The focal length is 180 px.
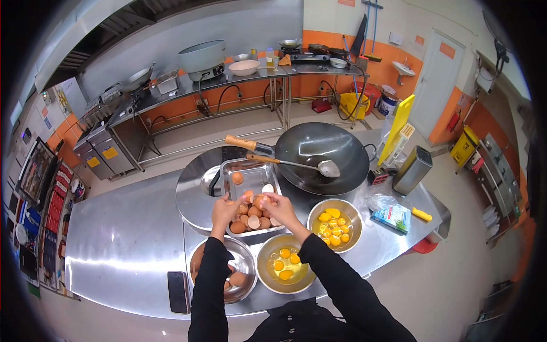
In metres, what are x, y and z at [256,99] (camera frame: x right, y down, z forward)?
(-0.242, -1.128, 2.381)

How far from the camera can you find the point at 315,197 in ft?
2.222

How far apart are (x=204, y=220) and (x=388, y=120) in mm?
1026

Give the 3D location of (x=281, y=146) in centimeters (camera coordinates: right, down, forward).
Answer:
(3.2, -13.1, 74.3)

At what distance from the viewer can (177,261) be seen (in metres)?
0.544

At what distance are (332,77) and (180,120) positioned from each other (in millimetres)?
2414

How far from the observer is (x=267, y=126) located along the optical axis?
209.8 cm

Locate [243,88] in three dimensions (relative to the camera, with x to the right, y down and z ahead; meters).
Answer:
(-0.425, -1.250, 2.241)

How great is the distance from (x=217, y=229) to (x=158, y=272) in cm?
39.7

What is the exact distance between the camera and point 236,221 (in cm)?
57.2

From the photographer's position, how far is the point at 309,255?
0.409 metres

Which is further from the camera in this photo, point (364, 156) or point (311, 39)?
point (311, 39)

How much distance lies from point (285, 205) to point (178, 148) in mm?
2131

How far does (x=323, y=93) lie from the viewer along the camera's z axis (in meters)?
2.475

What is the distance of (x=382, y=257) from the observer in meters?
0.525

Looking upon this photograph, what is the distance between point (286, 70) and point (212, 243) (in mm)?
1689

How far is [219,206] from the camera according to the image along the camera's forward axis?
1.540 ft

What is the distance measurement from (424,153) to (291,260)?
685mm

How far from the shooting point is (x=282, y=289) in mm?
464
